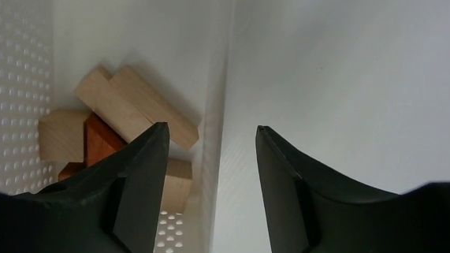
<question>Of two statements, 'the tan cube at (62, 127) is left of the centre' and 'the tan cube at (62, 127) is right of the centre', which is true, the first or the second?
a. the first b. the second</question>
<answer>a</answer>
<question>For someone standing behind the camera and looking the same way, is the tan cube at (62, 127) to their left or right?
a. left b. right</question>
<answer>a</answer>
